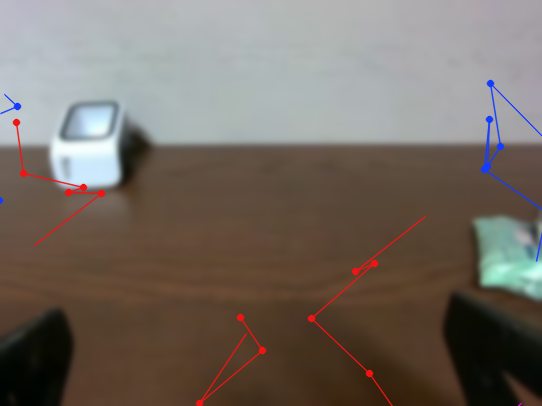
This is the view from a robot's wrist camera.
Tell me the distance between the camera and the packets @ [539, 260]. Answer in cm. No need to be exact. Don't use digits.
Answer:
thirty-three centimetres
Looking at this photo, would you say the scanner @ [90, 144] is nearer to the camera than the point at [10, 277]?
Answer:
no
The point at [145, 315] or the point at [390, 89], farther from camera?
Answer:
the point at [390, 89]
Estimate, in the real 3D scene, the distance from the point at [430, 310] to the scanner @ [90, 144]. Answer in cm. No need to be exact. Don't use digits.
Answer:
forty-one centimetres
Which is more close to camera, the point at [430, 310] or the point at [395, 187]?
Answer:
the point at [430, 310]
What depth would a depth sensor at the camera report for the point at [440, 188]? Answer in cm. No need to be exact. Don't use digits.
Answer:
forty-nine centimetres
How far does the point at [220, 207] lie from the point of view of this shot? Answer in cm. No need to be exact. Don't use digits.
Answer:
forty-five centimetres
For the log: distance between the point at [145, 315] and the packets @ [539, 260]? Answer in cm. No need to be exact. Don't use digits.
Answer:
thirty-four centimetres
